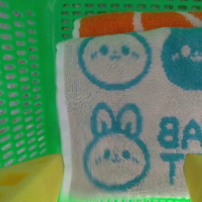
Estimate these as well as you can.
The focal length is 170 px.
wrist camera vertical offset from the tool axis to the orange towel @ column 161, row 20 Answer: 0.073 m up
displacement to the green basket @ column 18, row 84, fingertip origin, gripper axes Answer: 0.082 m left, 0.028 m up and 0.052 m forward
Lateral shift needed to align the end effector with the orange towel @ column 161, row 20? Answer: 0.029 m right
